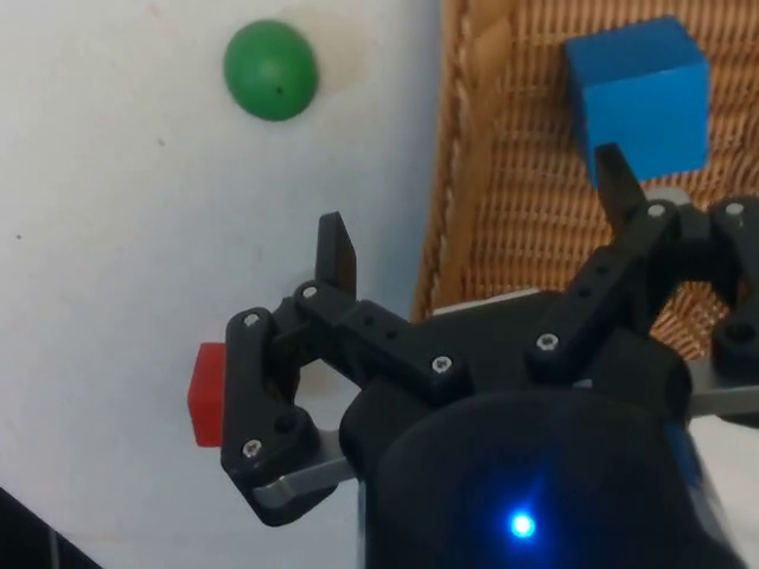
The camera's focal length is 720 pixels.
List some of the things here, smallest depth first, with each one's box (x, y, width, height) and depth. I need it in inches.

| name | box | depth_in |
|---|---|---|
| blue cube | [565, 17, 144, 169] | 11.5 |
| green ball | [224, 20, 95, 101] | 12.5 |
| wicker basket | [414, 0, 345, 358] | 15.5 |
| red block | [187, 343, 38, 104] | 17.6 |

